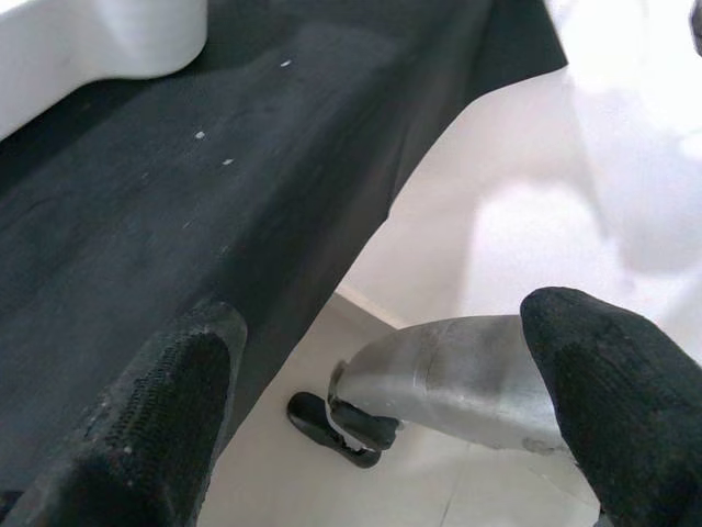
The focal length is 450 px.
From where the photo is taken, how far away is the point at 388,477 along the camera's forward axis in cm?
82.0

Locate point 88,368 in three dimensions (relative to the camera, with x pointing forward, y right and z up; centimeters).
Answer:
(12.2, -7.4, -2.8)

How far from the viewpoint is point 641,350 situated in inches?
2.82

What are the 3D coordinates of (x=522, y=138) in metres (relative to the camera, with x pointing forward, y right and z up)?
(0.458, 0.168, 0.129)

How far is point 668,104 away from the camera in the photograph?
378 mm

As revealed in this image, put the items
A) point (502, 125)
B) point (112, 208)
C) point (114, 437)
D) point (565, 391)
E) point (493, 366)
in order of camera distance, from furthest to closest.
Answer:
1. point (502, 125)
2. point (493, 366)
3. point (112, 208)
4. point (565, 391)
5. point (114, 437)

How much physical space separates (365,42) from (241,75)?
0.197ft

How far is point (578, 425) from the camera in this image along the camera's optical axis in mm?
77

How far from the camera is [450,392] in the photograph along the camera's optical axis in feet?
1.240

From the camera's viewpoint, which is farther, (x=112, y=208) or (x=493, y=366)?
(x=493, y=366)

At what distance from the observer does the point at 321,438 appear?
80.2 cm

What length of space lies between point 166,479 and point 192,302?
76 mm

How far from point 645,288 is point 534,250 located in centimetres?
13.4

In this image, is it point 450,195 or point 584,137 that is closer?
point 584,137

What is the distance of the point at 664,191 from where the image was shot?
0.439 metres

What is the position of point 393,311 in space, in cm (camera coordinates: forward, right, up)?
(89.2, 7.0, -9.1)

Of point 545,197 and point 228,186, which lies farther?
point 545,197

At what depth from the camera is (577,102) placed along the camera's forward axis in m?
0.408

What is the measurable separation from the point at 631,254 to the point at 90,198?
541 mm

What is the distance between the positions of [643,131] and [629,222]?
4.49 inches

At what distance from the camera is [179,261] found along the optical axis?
141mm

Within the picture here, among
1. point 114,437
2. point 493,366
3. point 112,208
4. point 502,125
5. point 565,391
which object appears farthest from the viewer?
point 502,125

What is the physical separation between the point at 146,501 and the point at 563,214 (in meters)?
0.529
